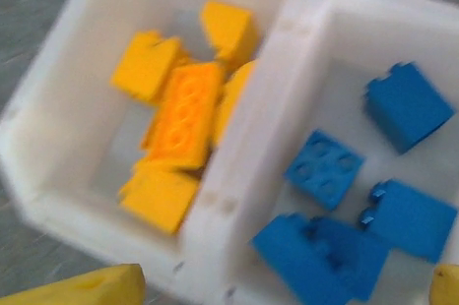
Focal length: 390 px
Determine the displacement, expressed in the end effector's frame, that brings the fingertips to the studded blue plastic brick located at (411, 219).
right: 6.4 centimeters, down: 5.2 centimeters and forward: 9.1 centimeters
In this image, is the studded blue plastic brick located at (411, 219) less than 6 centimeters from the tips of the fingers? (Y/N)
N
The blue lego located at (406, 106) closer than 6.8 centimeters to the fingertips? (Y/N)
N
